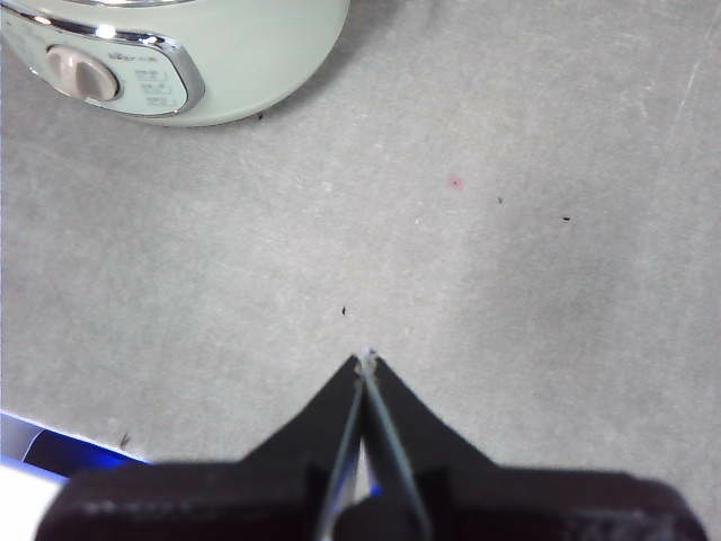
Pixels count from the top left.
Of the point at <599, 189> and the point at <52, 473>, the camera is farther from the point at <599, 189>.
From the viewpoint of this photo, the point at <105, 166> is 37.7 cm away.
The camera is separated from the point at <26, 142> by 37.6 cm.
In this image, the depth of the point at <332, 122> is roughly 40.2 cm.
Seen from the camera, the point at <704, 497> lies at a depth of 34.8 cm.
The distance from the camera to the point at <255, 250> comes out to 37.0 cm.
